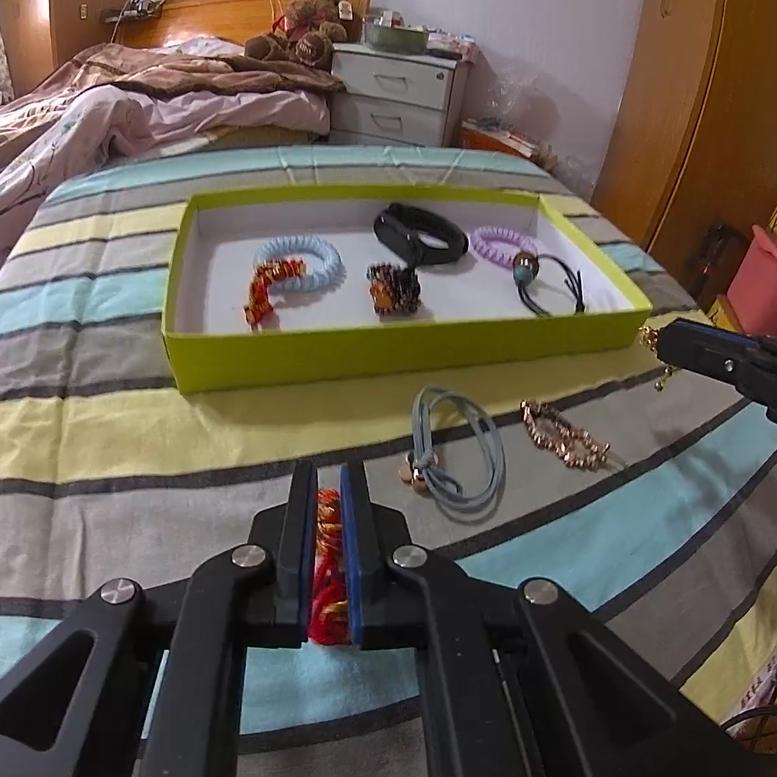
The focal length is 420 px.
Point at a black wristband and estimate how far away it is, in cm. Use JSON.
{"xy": [399, 227], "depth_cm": 26.3}
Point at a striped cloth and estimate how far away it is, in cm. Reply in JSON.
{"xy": [66, 470], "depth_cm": 14.8}
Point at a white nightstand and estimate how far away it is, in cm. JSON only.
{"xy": [407, 100], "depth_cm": 111.0}
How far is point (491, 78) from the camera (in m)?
1.258
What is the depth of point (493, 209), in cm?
30.9
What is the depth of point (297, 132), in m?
1.135
